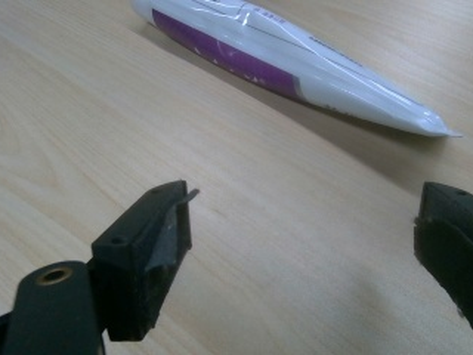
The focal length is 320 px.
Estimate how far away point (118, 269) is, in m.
0.063
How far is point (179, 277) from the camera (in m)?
0.132
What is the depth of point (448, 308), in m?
0.124
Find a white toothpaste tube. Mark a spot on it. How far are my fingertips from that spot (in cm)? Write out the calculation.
Where the fingertips would meet: at (298, 196), depth ≈ 11.2 cm
White toothpaste tube: at (228, 30), depth ≈ 17.0 cm
Forward = object depth − fingertip depth = 17.0 − 11.2 = 5.8 cm
Right of the fingertips ≈ -3.2 cm
Down from the fingertips ≈ -8.5 cm
Total distance = √(forward² + right² + down²) = √(5.8² + (-3.2)² + (-8.5)²) = 10.8 cm
